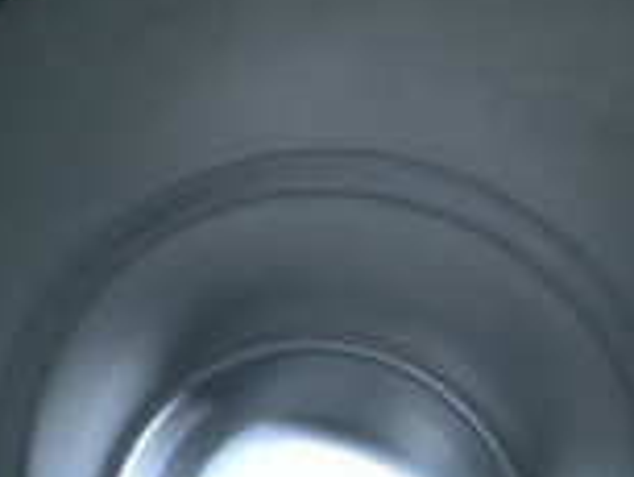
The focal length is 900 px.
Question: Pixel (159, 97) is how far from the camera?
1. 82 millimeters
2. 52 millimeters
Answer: 1

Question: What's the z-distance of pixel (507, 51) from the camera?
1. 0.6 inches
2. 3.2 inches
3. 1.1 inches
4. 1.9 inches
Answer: 2

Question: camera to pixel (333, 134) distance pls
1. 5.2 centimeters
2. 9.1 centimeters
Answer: 2

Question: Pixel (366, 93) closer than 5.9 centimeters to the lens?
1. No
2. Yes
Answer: 1

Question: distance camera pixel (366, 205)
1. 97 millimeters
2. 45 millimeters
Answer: 1

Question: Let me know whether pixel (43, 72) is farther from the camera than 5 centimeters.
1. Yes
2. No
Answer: 1

